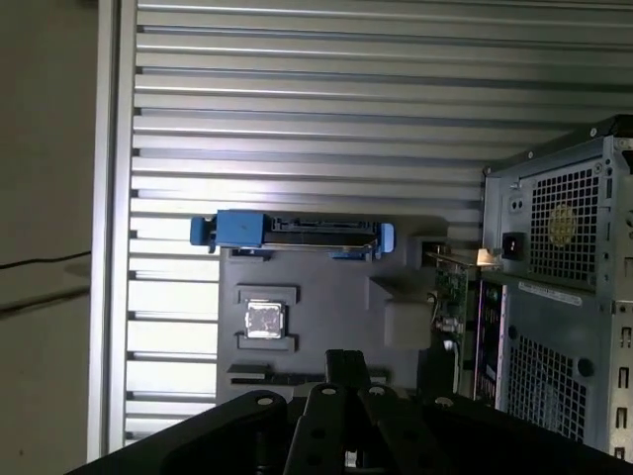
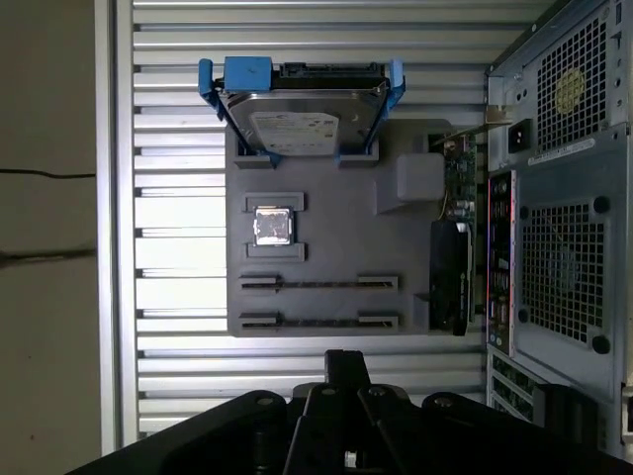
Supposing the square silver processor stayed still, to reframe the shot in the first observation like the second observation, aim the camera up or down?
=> down
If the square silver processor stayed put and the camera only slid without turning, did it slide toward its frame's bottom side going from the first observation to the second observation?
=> yes
